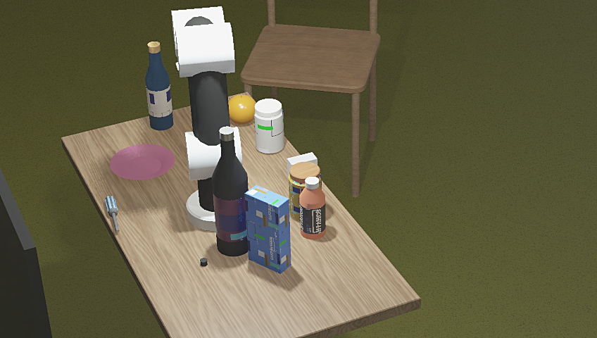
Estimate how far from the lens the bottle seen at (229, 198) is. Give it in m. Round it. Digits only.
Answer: 2.6
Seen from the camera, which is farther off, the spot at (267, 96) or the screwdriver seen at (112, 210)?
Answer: spot at (267, 96)
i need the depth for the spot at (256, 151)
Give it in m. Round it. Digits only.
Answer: 3.0
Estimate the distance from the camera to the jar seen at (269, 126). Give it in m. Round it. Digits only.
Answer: 2.9
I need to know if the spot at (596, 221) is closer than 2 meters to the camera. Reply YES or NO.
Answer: NO.
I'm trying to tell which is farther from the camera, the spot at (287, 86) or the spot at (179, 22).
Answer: spot at (287, 86)
